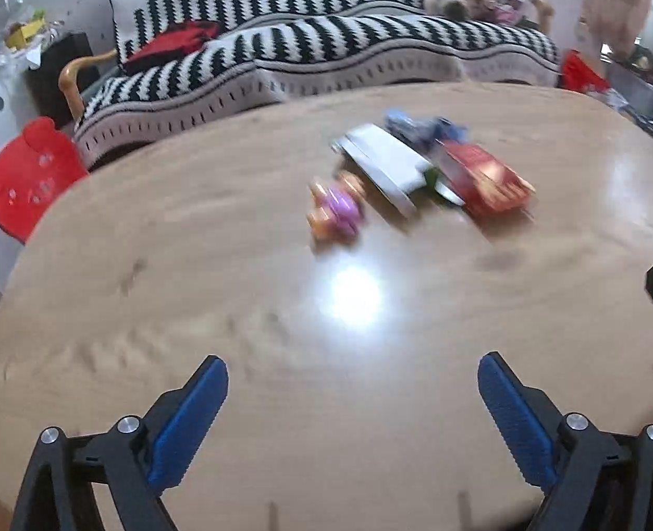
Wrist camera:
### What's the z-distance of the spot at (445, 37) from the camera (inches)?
27.8 in

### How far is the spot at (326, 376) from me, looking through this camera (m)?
0.187 m

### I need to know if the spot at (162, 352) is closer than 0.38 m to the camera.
yes

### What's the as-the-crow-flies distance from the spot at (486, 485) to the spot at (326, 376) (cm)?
11.7 cm

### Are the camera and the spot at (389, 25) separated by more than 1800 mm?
no

